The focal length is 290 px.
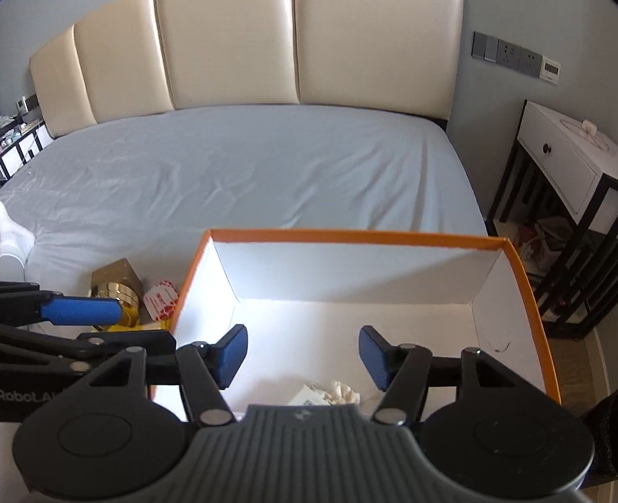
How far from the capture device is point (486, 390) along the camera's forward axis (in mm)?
59

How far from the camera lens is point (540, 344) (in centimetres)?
17.6

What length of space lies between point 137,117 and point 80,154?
27.3 cm

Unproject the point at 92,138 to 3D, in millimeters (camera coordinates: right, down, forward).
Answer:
(-856, -458, 893)

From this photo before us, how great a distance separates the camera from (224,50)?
0.743m

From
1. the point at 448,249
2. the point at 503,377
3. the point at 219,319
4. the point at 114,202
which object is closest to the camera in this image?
the point at 503,377

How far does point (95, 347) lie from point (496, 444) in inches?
5.15

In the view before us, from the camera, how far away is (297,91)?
2.711 feet

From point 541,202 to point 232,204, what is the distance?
1126 millimetres

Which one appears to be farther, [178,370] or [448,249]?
[448,249]

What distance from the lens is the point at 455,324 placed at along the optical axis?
31.0 centimetres

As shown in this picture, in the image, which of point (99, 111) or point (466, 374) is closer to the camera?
point (466, 374)

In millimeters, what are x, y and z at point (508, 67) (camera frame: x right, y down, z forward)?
(627, -582, 645)

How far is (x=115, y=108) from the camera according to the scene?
3.068 feet

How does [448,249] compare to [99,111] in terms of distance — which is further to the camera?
[99,111]

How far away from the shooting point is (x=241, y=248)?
285mm

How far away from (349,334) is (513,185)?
3.253 ft

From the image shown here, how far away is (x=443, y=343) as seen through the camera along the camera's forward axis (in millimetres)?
297

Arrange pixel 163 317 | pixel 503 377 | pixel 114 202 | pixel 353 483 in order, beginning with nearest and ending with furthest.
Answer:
pixel 353 483 → pixel 503 377 → pixel 163 317 → pixel 114 202

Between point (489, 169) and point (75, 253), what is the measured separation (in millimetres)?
1235

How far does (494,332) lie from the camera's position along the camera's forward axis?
25.7 centimetres

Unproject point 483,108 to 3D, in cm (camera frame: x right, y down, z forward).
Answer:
(56.9, -46.8, 77.1)

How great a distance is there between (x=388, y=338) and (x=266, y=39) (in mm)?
845
